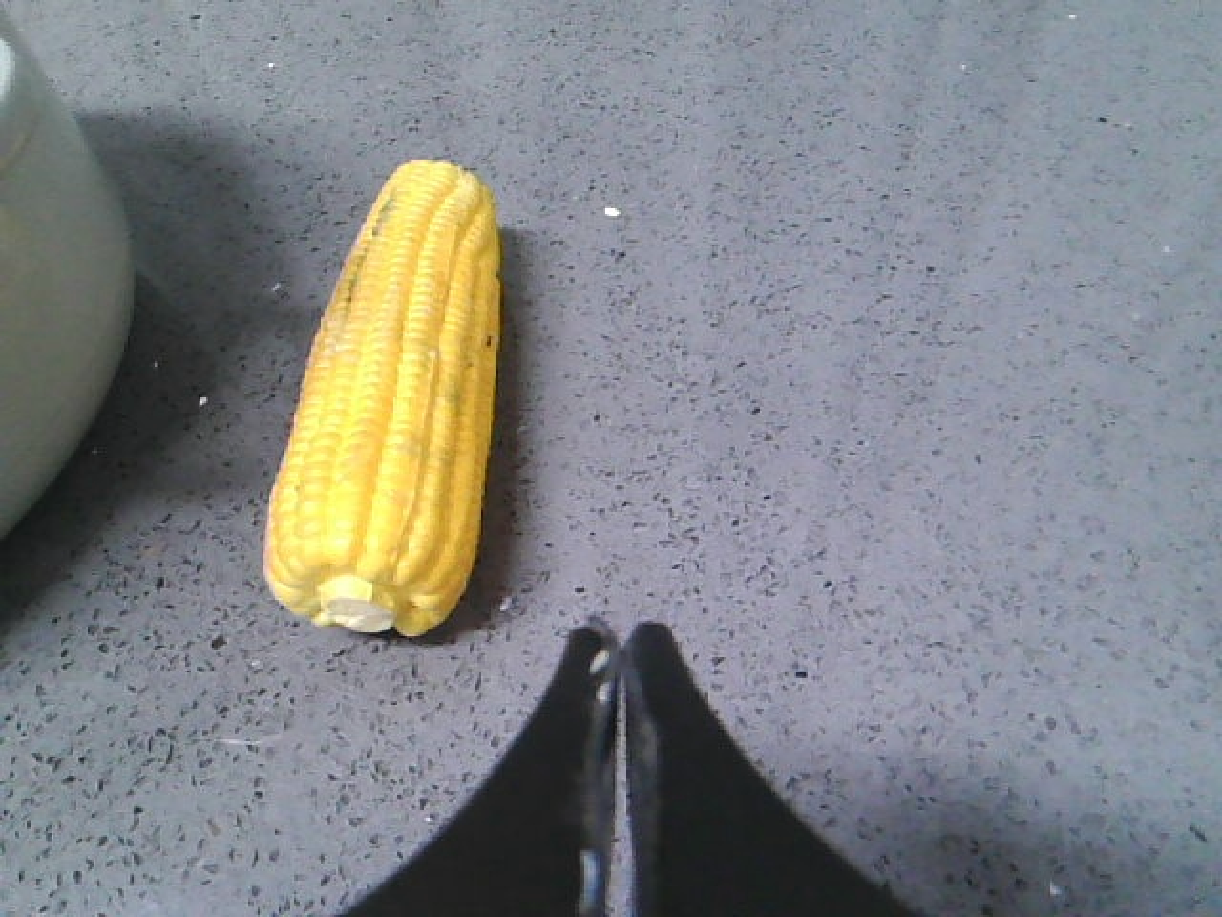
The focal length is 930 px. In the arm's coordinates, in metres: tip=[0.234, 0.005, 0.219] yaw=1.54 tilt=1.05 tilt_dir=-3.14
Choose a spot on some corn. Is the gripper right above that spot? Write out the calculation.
Corn: at (379, 482)
Spot straight below the gripper: (659, 911)
Offset right in the picture ≈ -0.058 m
Offset up in the picture ≈ 0.080 m
Picture right, in the arm's axes = (cos(yaw), sin(yaw)) = (cos(1.54), sin(1.54)) = (0.031, 1.000)
Picture up, in the arm's axes = (-sin(yaw), cos(yaw)) = (-1.000, 0.031)
Move = offset right × picture right + offset up × picture up = -0.058 × (0.031, 1.000) + 0.080 × (-1.000, 0.031) = (-0.082, -0.056) m
Target = tip + move = (0.234, 0.005) + (-0.082, -0.056) = (0.152, -0.051) m
Length of the move = √((-0.082)² + (-0.056)²) = 0.099 m
Lined up (within 0.02 m)? 0.099 ≥ 0.02, so no
